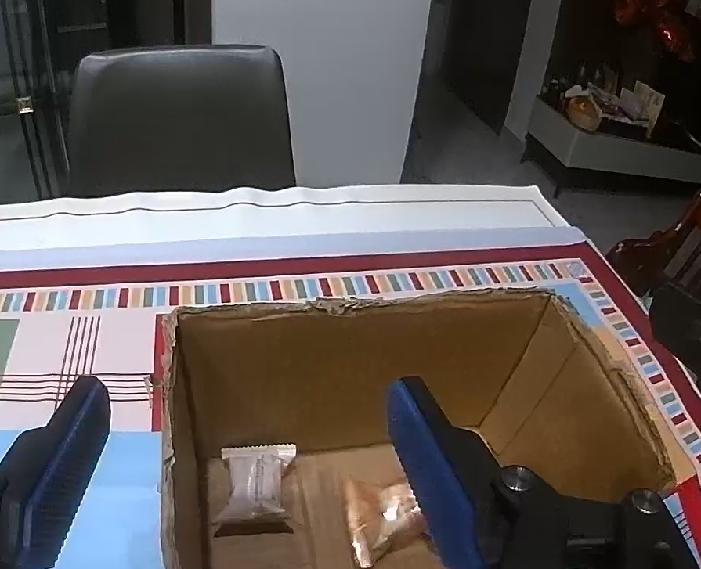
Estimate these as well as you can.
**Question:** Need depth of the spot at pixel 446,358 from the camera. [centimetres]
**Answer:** 29.6

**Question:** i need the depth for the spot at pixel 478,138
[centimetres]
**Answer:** 266.8

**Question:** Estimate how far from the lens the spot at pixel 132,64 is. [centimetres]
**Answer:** 68.5

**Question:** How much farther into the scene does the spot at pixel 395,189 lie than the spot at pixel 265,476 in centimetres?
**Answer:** 36.3

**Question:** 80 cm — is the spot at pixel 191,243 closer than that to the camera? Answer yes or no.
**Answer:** yes

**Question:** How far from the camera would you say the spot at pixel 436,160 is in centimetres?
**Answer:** 234.9

